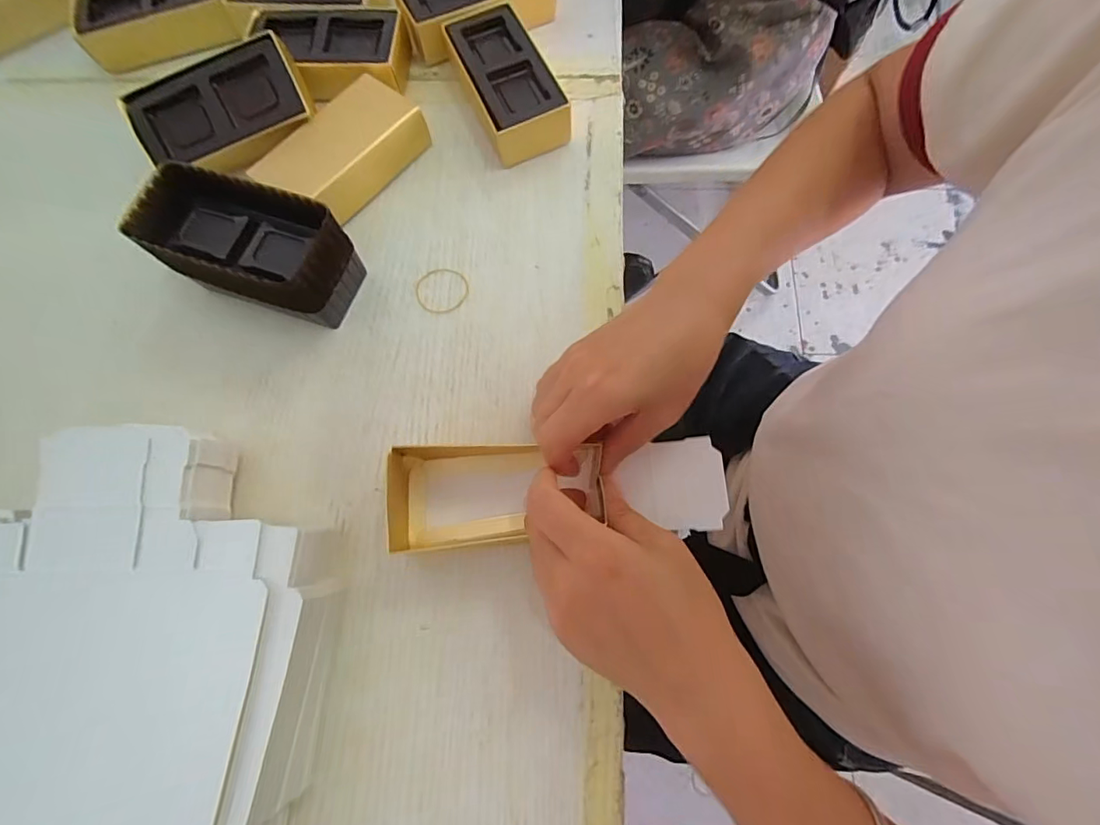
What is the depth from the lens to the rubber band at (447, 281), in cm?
32.1
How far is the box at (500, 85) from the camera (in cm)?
35.2
